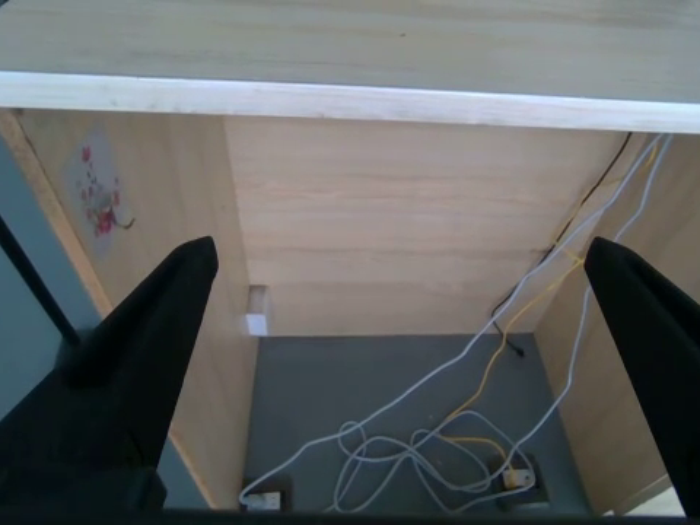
Relative to the camera, the surface at (346, 102) sits at a depth of 231 mm.
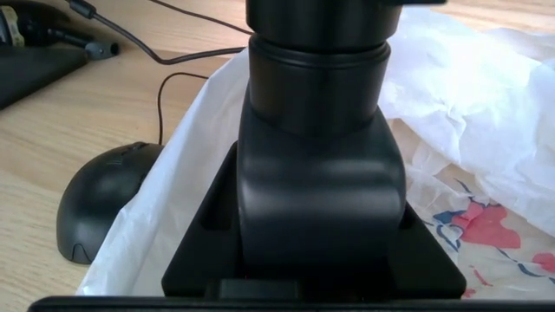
Relative to the camera, the surface at (329, 177) sits at a depth of 62 mm.
